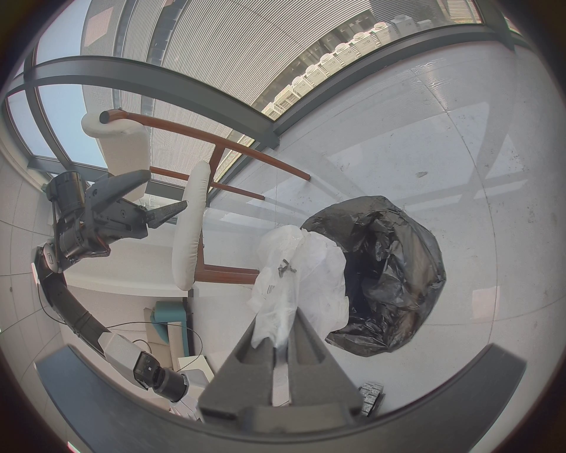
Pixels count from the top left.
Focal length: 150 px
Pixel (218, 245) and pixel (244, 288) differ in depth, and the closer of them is pixel (244, 288).
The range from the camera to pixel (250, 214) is 995 millimeters.
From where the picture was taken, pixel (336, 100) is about 553 millimeters away.
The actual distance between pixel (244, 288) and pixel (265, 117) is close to 1062 millimeters.
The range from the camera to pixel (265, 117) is 783 millimeters.
